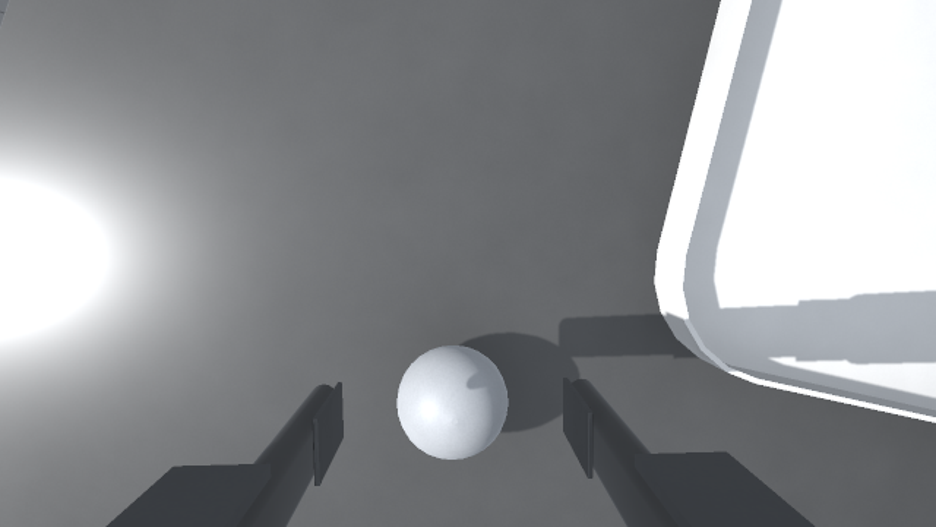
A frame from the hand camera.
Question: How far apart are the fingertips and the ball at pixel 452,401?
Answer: 3.8 centimetres away.

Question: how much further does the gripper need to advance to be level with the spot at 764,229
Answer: Approx. 7.9 centimetres.

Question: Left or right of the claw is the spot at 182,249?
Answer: The answer is left.

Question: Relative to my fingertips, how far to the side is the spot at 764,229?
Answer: Roughly 13.4 centimetres right for the spot at 764,229.

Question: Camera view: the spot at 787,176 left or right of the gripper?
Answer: Should be right.

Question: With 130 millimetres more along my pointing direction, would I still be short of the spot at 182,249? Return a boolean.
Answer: false

